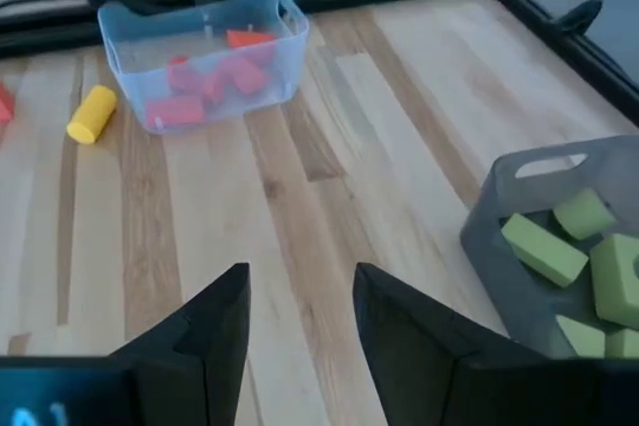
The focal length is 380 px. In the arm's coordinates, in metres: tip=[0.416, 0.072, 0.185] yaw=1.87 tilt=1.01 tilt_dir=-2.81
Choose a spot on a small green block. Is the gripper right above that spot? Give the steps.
Small green block: at (583, 214)
Going straight down, the gripper lands at: (298, 409)
Gap right in the image ≈ 0.243 m
Gap up in the image ≈ 0.139 m
Image right, in the arm's axes = (cos(yaw), sin(yaw)) = (cos(1.87), sin(1.87)) = (-0.295, 0.956)
Image up, in the arm's axes = (-sin(yaw), cos(yaw)) = (-0.956, -0.295)
Move = gap right × image right + gap up × image up = 0.243 × (-0.295, 0.956) + 0.139 × (-0.956, -0.295) = (-0.205, 0.191) m
New position = tip + move = (0.416, 0.072) + (-0.205, 0.191) = (0.211, 0.263) m
Distance to move = √((-0.205)² + 0.191²) = 0.280 m
Lined up (within 0.02 m)? 0.280 ≥ 0.02, so no
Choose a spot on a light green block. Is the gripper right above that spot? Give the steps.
Light green block: at (614, 255)
Going straight down, the gripper lands at: (298, 409)
Gap right in the image ≈ 0.242 m
Gap up in the image ≈ 0.097 m
Image right, in the arm's axes = (cos(yaw), sin(yaw)) = (cos(1.87), sin(1.87)) = (-0.295, 0.956)
Image up, in the arm's axes = (-sin(yaw), cos(yaw)) = (-0.956, -0.295)
Move = gap right × image right + gap up × image up = 0.242 × (-0.295, 0.956) + 0.097 × (-0.956, -0.295) = (-0.164, 0.203) m
New position = tip + move = (0.416, 0.072) + (-0.164, 0.203) = (0.252, 0.275) m
Distance to move = √((-0.164)² + 0.203²) = 0.261 m
Lined up (within 0.02 m)? 0.261 ≥ 0.02, so no
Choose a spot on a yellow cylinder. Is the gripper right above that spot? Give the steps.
Yellow cylinder: at (94, 111)
Going straight down, the gripper lands at: (298, 409)
Gap right in the image ≈ -0.199 m
Gap up in the image ≈ 0.276 m
Image right, in the arm's axes = (cos(yaw), sin(yaw)) = (cos(1.87), sin(1.87)) = (-0.295, 0.956)
Image up, in the arm's axes = (-sin(yaw), cos(yaw)) = (-0.956, -0.295)
Move = gap right × image right + gap up × image up = -0.199 × (-0.295, 0.956) + 0.276 × (-0.956, -0.295) = (-0.205, -0.272) m
New position = tip + move = (0.416, 0.072) + (-0.205, -0.272) = (0.211, -0.200) m
Distance to move = √((-0.205)² + (-0.272)²) = 0.341 m
Lined up (within 0.02 m)? 0.341 ≥ 0.02, so no
